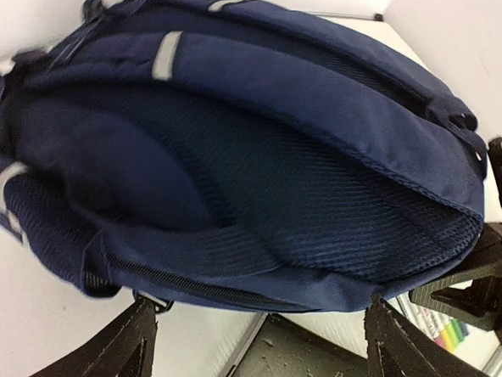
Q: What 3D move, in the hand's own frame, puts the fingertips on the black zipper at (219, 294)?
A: left 25 mm, then down 36 mm, then forward 38 mm
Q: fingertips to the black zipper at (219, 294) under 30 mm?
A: no
